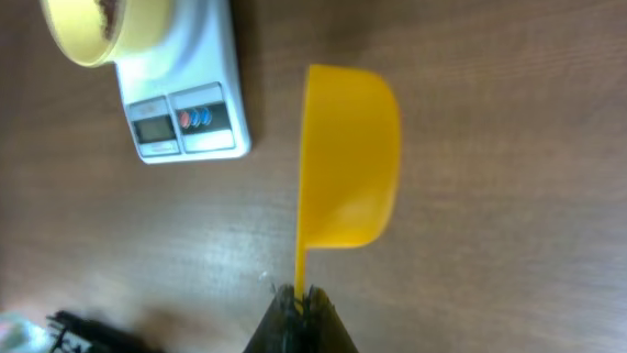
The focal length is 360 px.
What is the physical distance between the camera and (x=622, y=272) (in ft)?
0.608

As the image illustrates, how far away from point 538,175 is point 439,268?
0.084 m

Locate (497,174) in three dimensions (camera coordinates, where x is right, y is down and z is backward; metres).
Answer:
(0.107, -0.001, -0.208)

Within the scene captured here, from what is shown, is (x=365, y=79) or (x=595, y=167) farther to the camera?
(x=595, y=167)

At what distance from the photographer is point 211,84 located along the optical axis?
0.286m

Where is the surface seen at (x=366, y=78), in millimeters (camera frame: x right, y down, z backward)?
(16, -30, -111)

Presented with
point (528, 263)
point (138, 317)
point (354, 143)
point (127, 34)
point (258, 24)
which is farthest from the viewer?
point (138, 317)

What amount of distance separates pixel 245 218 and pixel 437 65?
0.206m

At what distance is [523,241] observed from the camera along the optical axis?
207mm

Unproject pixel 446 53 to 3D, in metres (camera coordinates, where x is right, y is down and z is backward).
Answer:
(0.078, -0.072, -0.210)

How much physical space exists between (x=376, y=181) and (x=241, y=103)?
0.212m

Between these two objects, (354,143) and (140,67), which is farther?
(140,67)

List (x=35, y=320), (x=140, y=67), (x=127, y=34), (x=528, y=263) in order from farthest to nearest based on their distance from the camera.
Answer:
(x=35, y=320)
(x=140, y=67)
(x=127, y=34)
(x=528, y=263)

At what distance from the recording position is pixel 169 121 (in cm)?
32.9

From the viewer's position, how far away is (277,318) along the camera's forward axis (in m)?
0.073

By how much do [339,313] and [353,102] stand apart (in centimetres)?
22.8

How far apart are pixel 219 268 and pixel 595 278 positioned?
302 millimetres

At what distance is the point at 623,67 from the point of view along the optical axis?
17.0 cm

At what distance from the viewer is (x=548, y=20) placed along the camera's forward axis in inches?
7.14

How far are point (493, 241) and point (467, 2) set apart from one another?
139 mm

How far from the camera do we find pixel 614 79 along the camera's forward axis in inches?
6.79

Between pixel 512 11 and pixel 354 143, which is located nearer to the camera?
pixel 354 143

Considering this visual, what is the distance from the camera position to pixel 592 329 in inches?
7.76
